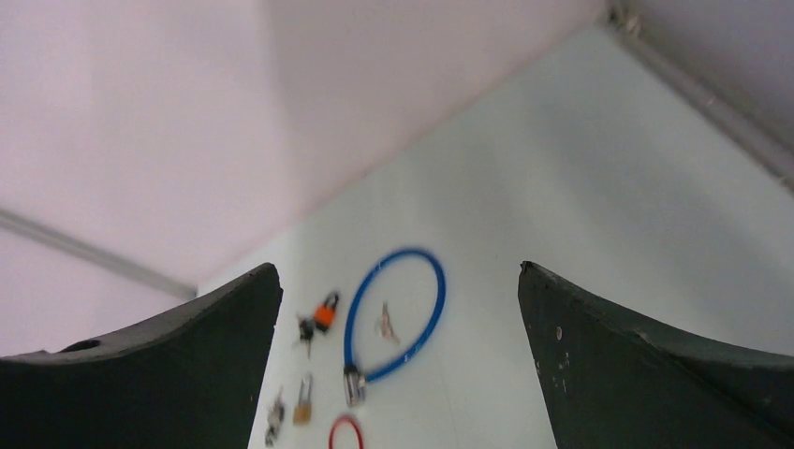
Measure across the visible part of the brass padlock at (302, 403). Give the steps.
Physical size ≈ 6.9 cm
Edge pixels: (302, 381), (302, 424)
Size in pixels = 424 - 381 = 43 px
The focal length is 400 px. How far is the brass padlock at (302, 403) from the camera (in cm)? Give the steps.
Distance from the camera = focal length · physical size / size in pixels = 400 · 6.9 / 43 = 64.2 cm
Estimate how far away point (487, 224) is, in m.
0.606
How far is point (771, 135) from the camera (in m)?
0.439
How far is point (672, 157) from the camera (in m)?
0.488
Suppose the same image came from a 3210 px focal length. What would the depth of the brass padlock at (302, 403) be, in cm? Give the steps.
Distance from the camera = focal length · physical size / size in pixels = 3210 · 6.9 / 43 = 515.1 cm
